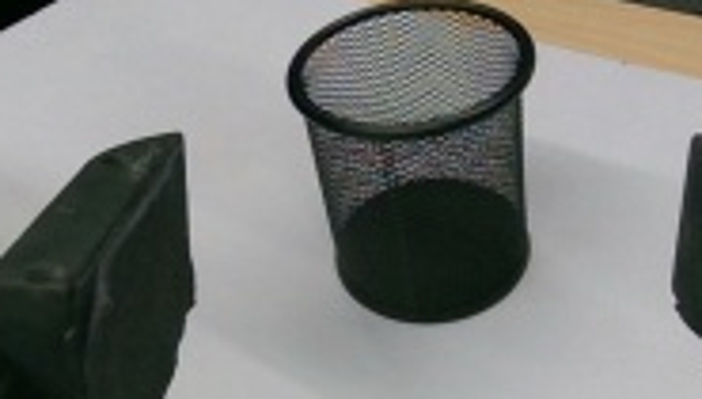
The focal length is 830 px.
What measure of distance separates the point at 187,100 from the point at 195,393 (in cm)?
20.8

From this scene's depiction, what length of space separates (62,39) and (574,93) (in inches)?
13.54

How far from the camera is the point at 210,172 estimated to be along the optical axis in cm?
42.5

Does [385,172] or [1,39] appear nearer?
[385,172]

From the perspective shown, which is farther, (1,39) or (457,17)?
(1,39)

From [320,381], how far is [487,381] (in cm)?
6.2

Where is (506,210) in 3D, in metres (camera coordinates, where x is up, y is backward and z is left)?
(-0.004, -0.310, -0.058)

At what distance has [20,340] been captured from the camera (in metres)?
0.07

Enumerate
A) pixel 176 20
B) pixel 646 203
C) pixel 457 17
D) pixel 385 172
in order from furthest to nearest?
pixel 176 20 → pixel 646 203 → pixel 457 17 → pixel 385 172

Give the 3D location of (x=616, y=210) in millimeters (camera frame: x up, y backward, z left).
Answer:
(-5, -360, -116)

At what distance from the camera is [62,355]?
0.07 m

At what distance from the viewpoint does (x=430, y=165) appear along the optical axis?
0.28 metres

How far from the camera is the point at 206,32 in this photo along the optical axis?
53.7 cm

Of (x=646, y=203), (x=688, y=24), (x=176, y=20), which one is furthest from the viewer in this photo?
(x=176, y=20)

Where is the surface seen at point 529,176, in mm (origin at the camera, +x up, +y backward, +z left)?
(11, -384, -83)

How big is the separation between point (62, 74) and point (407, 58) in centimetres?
28.1

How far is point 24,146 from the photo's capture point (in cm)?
46.6

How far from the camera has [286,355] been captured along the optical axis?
1.080 feet

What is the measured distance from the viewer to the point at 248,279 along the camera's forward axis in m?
0.36

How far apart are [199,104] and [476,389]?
24.7 centimetres

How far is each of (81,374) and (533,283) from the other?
0.28m

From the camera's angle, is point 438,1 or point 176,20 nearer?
point 438,1

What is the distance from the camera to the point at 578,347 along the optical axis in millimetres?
310
